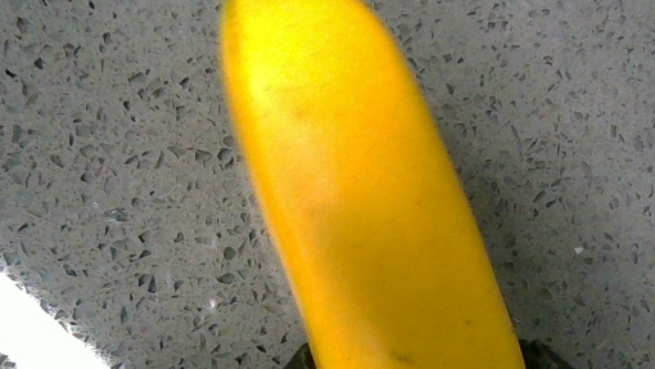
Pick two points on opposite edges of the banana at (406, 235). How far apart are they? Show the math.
Physical size ≈ 3.2 cm
Opposite edges: (286, 272), (473, 216)
Apparent size = √((473 − 286)² + (272 − 216)²) = 195 px
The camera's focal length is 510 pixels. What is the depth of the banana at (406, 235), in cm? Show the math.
Depth = focal length × physical size / apparent size = 510 × 3.2 / 195 = 8.4 cm
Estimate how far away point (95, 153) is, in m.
0.108
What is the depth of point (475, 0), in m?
0.131
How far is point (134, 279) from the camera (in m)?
0.107
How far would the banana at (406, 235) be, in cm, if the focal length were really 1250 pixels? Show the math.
Depth = focal length × physical size / apparent size = 1250 × 3.2 / 195 = 20.5 cm
